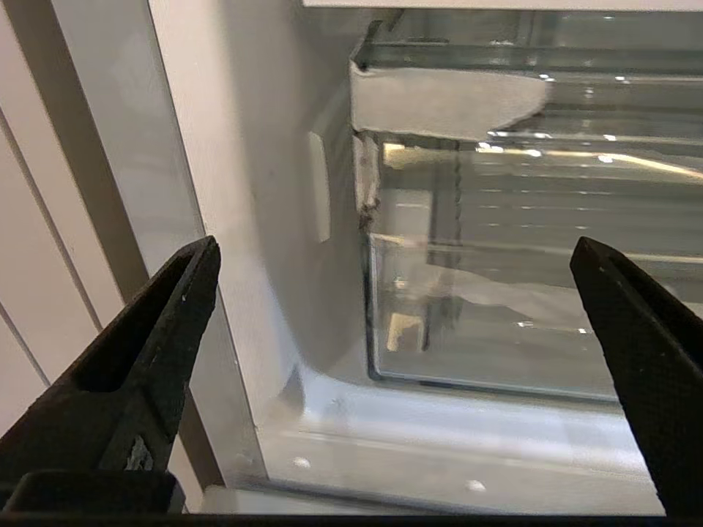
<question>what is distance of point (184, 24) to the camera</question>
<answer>0.154 meters</answer>
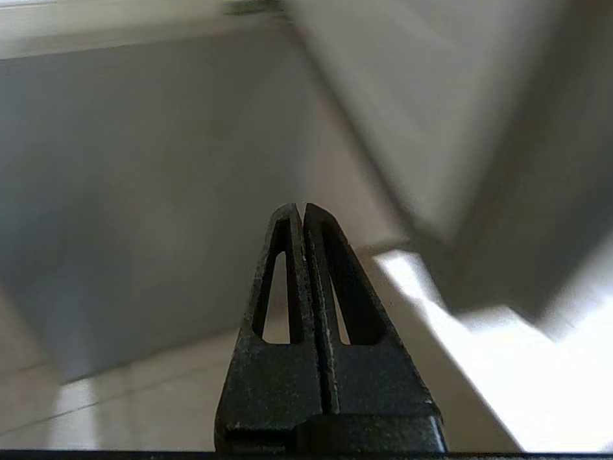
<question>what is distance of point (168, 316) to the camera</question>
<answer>1.023 meters</answer>
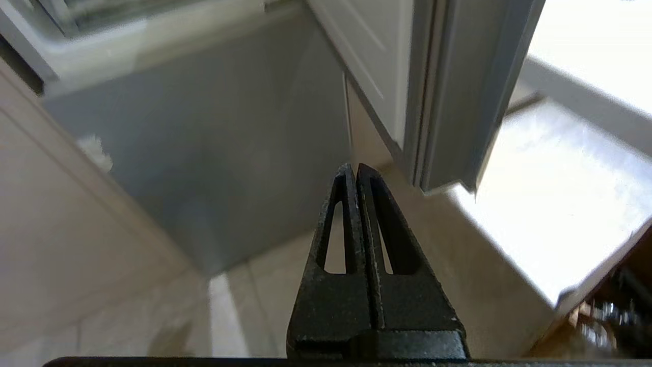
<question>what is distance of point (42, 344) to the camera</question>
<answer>1.157 meters</answer>
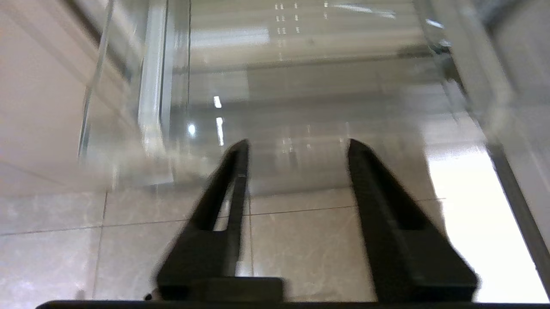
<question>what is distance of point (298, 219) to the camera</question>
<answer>1.200 meters</answer>
